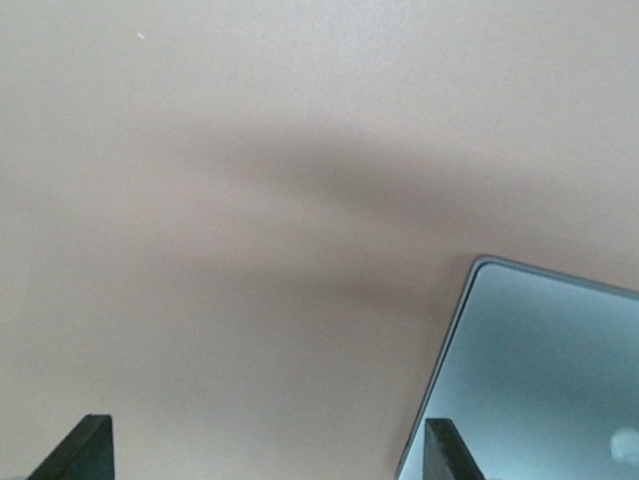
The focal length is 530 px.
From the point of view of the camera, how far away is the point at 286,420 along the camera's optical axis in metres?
0.410

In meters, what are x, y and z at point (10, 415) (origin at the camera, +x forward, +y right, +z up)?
(0.423, -0.252, -0.143)

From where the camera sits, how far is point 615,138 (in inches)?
12.96

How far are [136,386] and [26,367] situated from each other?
0.293 ft

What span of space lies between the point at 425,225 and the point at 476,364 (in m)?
0.110

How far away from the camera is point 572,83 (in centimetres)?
32.0

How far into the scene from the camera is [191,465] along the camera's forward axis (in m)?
0.429

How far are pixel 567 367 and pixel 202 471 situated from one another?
29.3 centimetres

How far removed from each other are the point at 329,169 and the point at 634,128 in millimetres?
190

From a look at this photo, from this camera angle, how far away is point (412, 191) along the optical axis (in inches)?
13.66

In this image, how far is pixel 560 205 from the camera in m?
0.345

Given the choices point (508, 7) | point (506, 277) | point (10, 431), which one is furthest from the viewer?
point (10, 431)

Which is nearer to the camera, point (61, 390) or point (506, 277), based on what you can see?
point (506, 277)

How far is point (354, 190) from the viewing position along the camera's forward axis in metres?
0.349

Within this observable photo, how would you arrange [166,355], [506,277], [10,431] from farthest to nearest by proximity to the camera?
[10,431], [166,355], [506,277]

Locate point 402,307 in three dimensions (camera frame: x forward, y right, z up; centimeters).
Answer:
(37.4, 5.8, -4.7)

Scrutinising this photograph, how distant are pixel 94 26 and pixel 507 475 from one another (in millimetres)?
432

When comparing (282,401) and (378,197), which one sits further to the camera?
(282,401)

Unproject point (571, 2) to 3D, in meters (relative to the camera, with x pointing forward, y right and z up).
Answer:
(0.305, 0.146, 0.138)

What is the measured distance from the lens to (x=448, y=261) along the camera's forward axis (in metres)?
0.362

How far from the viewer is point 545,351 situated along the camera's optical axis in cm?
37.4

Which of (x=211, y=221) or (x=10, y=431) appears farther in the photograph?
(x=10, y=431)

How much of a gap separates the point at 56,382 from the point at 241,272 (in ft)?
0.594
